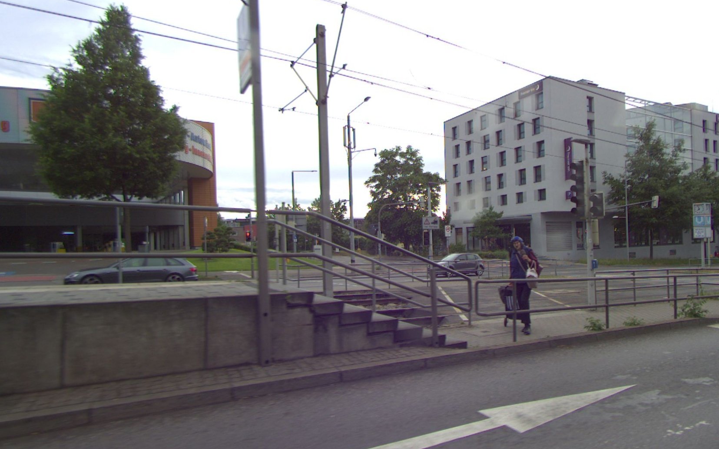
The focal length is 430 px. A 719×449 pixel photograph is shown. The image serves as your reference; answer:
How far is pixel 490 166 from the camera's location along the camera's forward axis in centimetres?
5907

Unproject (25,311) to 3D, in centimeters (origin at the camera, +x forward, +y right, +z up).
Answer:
(387, -289, -73)

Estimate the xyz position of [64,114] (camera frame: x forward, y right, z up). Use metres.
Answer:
(21.38, -13.95, 4.97)

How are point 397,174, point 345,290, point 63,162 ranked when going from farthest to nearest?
point 397,174
point 63,162
point 345,290

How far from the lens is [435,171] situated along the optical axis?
5825 centimetres

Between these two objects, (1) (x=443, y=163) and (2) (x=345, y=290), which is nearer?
(2) (x=345, y=290)

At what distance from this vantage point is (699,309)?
8770 mm

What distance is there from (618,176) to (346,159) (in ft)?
142

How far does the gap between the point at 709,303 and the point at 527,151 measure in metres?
45.6

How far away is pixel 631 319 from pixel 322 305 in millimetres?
5860

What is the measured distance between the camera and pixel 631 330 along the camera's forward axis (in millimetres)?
7008

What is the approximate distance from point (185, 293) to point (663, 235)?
3007 inches

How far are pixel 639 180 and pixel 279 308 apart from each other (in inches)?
2105

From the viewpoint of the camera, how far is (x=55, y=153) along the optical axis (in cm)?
2155

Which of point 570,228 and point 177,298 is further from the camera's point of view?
point 570,228

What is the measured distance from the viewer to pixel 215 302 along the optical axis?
4582 millimetres

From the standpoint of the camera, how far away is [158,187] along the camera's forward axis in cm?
2497

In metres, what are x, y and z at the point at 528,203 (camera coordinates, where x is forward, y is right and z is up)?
(52.81, 21.36, 2.60)

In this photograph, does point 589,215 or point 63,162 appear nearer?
point 589,215

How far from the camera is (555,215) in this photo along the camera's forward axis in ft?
173

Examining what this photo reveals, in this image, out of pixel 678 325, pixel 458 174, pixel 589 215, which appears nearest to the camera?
pixel 678 325

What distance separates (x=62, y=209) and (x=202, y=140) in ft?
91.0

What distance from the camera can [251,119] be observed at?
15.6 feet
